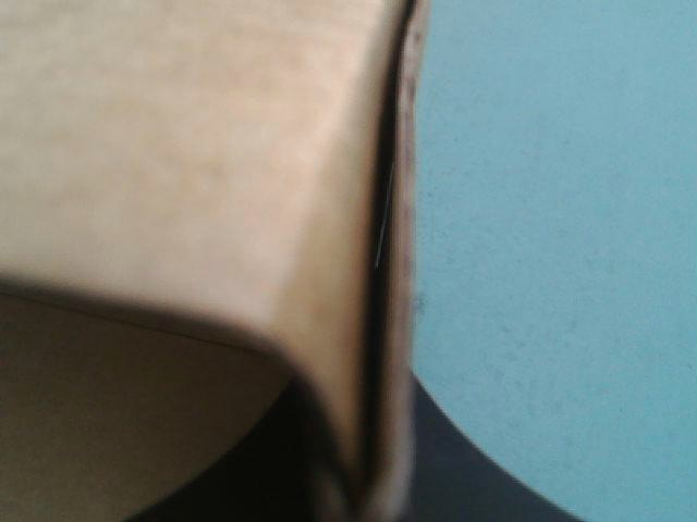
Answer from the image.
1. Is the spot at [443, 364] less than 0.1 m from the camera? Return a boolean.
false
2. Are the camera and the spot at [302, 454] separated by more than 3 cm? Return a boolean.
true
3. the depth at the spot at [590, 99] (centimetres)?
29.9 cm or so.
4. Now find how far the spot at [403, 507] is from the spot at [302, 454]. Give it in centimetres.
~1.8 cm
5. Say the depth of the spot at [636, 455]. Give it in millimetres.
219 mm.
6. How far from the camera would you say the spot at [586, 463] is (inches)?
I'd say 8.6 in.
